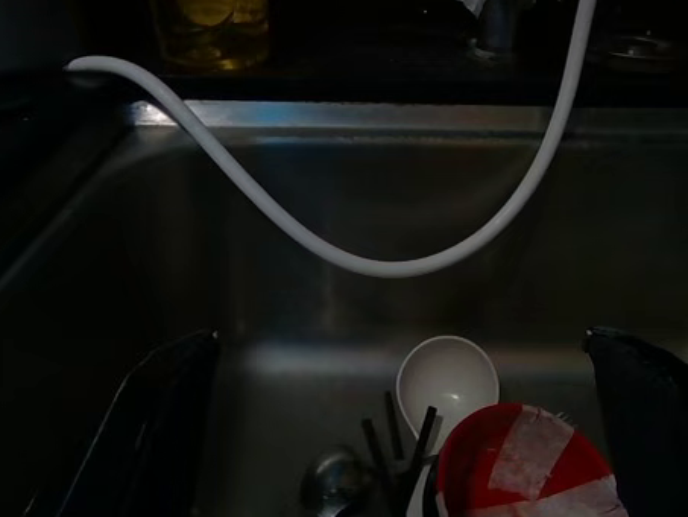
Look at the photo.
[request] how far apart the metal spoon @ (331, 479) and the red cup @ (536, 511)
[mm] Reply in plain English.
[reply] Straight-line distance, the metal spoon @ (331, 479) to the red cup @ (536, 511): 134 mm.
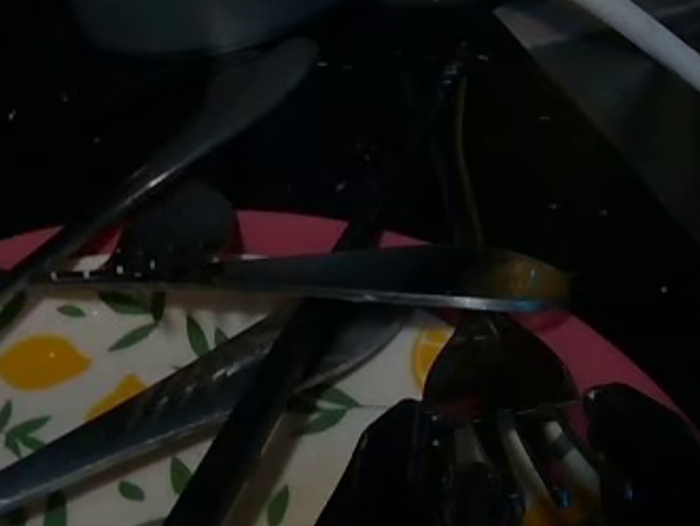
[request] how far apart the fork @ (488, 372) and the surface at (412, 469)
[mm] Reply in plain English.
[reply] Straight-line distance, the fork @ (488, 372) to the surface at (412, 469): 36 mm.
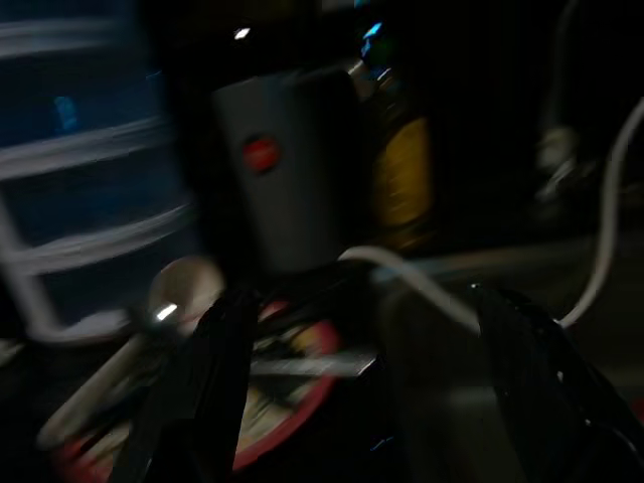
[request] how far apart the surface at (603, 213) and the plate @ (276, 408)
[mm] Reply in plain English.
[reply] Straight-line distance, the surface at (603, 213) to the plate @ (276, 408): 458 mm.
